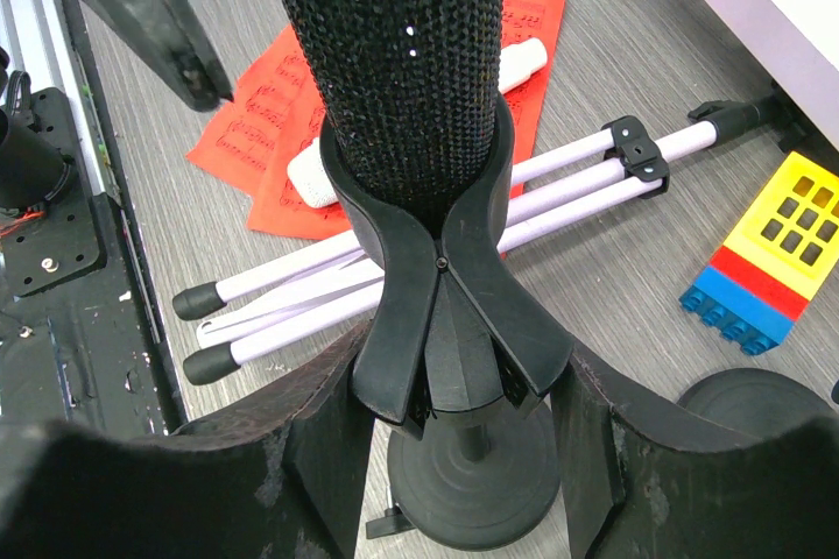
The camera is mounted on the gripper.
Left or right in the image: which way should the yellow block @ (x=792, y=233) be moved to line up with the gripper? Left
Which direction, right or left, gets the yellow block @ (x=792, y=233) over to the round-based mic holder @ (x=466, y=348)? Left
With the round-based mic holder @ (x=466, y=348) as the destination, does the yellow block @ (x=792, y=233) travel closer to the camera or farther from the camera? Closer
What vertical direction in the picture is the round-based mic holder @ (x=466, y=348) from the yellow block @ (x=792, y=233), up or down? Down
